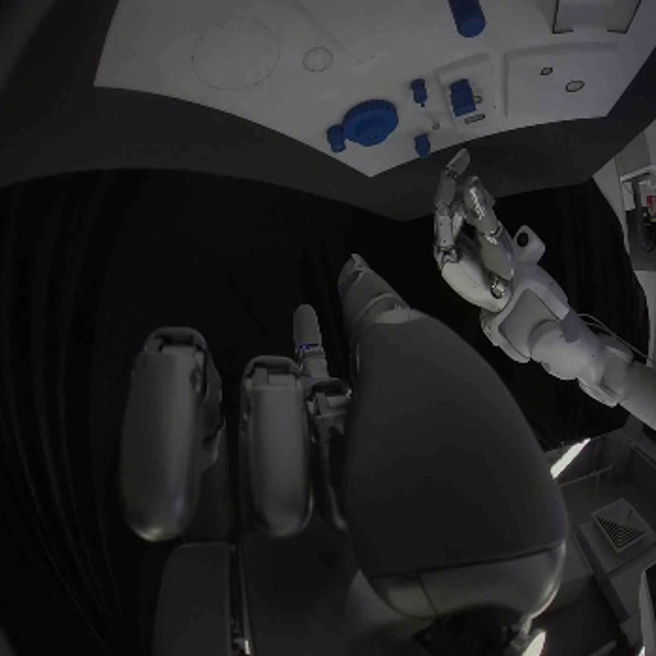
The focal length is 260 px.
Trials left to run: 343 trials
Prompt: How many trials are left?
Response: There are 343 trials left to run.

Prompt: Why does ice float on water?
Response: Ice floats because it is less dense than liquid water.

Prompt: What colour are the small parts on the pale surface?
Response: Dark blue

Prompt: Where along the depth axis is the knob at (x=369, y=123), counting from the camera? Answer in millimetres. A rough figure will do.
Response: around 245 mm

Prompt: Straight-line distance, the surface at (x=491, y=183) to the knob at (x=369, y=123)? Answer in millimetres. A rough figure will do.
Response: around 443 mm

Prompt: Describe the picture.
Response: A dim wrist-camera view shows large robot fingers in the foreground, another robotic hand and arm at right, and a pale surface with blue parts at the top.

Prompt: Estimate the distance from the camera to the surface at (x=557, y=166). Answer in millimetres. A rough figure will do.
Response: around 358 mm

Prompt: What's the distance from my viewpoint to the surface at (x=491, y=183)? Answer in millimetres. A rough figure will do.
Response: around 496 mm

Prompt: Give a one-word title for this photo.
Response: Robotics

